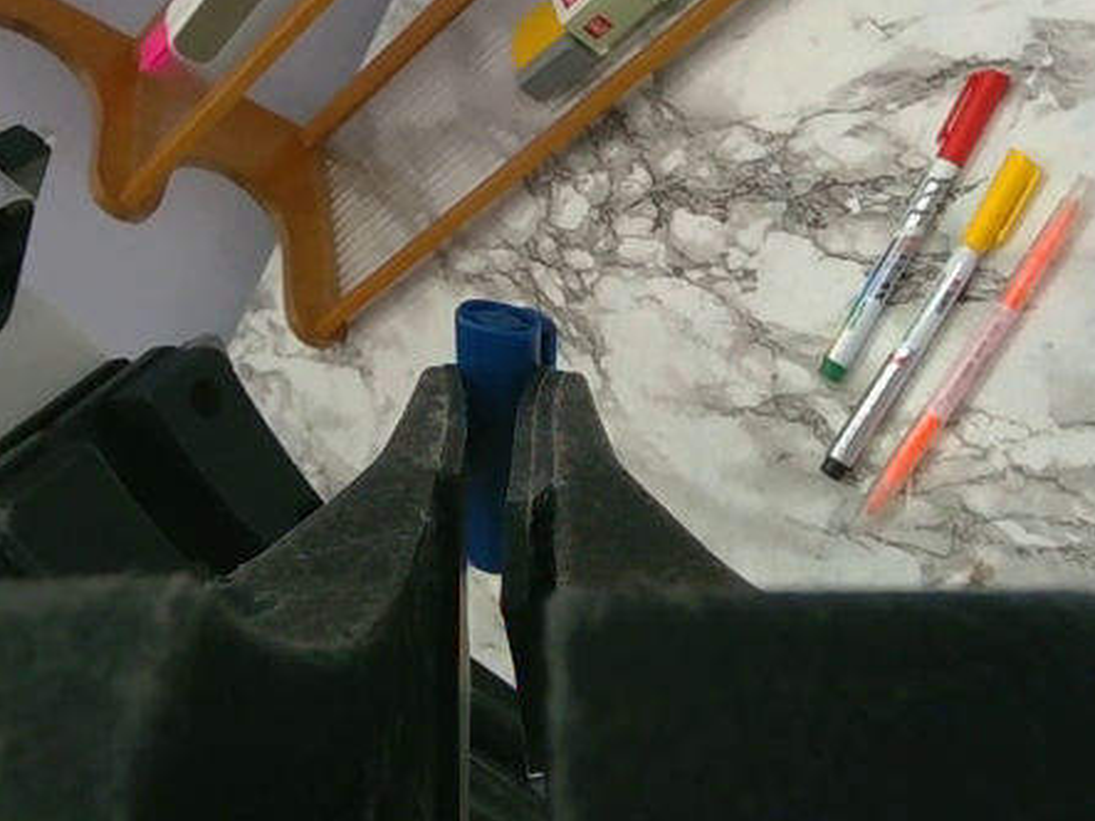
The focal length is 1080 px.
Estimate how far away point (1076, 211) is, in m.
0.394
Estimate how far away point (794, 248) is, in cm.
47.7
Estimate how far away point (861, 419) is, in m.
0.415
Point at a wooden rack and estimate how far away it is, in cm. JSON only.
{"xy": [329, 174], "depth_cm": 77.5}
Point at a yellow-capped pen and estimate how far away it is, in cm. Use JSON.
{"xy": [999, 211], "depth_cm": 40.7}
